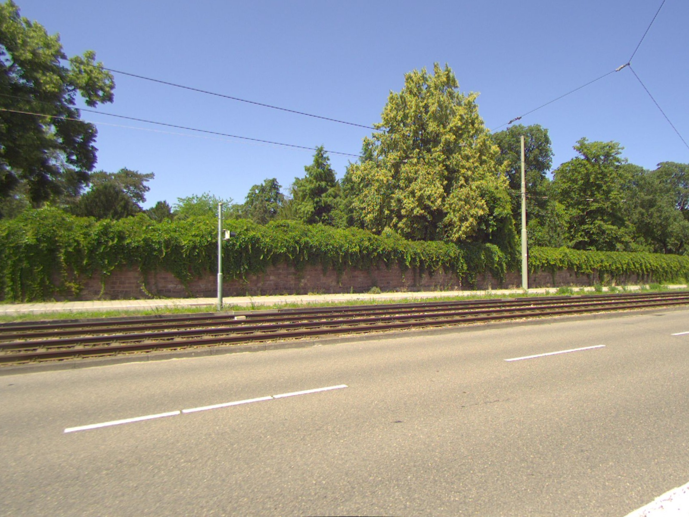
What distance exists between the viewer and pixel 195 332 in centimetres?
1008

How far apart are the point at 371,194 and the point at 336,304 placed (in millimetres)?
14911

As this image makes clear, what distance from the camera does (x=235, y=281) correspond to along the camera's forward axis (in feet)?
66.1

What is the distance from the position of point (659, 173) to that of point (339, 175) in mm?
50215

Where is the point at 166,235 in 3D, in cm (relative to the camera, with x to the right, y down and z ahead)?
(-750, -96, 1813)

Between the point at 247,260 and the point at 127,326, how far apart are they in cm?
952

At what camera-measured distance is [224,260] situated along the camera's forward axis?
64.0ft

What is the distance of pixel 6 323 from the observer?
1080 centimetres

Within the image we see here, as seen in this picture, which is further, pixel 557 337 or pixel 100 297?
pixel 100 297

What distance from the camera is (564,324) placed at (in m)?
11.1

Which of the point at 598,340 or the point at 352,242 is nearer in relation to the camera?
the point at 598,340

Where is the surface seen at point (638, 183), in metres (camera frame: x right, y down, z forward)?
(37.39, -9.12, 53.08)

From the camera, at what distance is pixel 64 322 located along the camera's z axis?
37.3ft

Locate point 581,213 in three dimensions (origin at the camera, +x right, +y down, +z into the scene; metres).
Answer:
(24.12, -4.35, 42.67)

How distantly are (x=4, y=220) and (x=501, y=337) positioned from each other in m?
17.3

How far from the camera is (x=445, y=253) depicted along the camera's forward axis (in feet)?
87.1

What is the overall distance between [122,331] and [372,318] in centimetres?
656

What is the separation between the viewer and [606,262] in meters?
36.3

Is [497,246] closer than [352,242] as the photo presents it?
No

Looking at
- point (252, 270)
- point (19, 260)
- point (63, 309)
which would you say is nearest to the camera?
point (63, 309)

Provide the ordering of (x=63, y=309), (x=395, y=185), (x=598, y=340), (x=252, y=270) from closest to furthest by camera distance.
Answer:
(x=598, y=340) → (x=63, y=309) → (x=252, y=270) → (x=395, y=185)

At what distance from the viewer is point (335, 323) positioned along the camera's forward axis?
11839mm

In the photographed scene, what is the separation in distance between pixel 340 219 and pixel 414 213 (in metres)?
8.47
